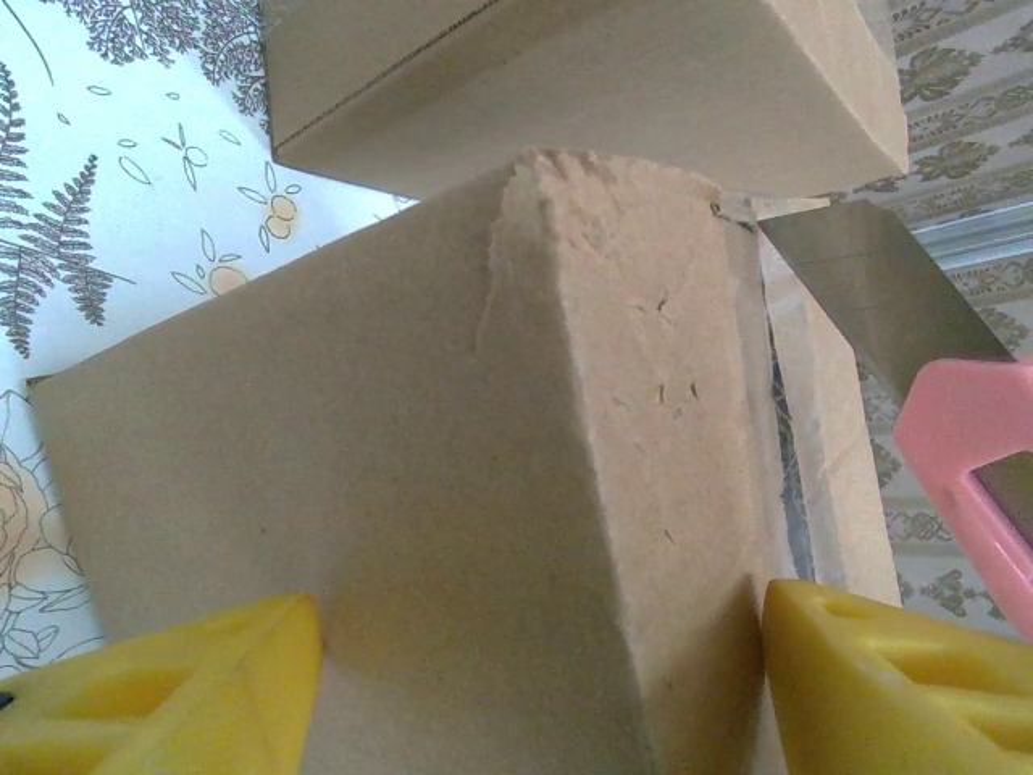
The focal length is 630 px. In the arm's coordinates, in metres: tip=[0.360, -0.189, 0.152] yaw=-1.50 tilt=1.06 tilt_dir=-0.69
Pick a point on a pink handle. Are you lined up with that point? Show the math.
Pink handle: pixel (966, 415)
Where the gripper would land if it went straight down: (534, 618)
Error right in the picture ≈ 0.037 m
Error up in the picture ≈ 0.028 m
Picture right, in the arm's axes = (cos(yaw), sin(yaw)) = (cos(-1.50), sin(-1.50)) = (0.071, -0.997)
Picture up, in the arm's axes = (-sin(yaw), cos(yaw)) = (0.997, 0.071)
Move = error right × picture right + error up × picture up = 0.037 × (0.071, -0.997) + 0.028 × (0.997, 0.071) = (0.031, -0.035) m
New position = tip + move = (0.360, -0.189) + (0.031, -0.035) = (0.391, -0.224) m
Distance to move = √(0.031² + (-0.035)²) = 0.047 m
Lined up (within 0.02 m)? 0.047 ≥ 0.02, so no
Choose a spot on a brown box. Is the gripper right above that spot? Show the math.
Brown box: pixel (478, 427)
Where the gripper would land if it went straight down: (534, 618)
Error right in the picture ≈ -0.027 m
Error up in the picture ≈ 0.024 m
Picture right, in the arm's axes = (cos(yaw), sin(yaw)) = (cos(-1.50), sin(-1.50)) = (0.071, -0.997)
Picture up, in the arm's axes = (-sin(yaw), cos(yaw)) = (0.997, 0.071)
Move = error right × picture right + error up × picture up = -0.027 × (0.071, -0.997) + 0.024 × (0.997, 0.071) = (0.022, 0.029) m
New position = tip + move = (0.360, -0.189) + (0.022, 0.029) = (0.382, -0.160) m
Distance to move = √(0.022² + 0.029²) = 0.036 m
Lined up (within 0.02 m)? 0.036 ≥ 0.02, so no
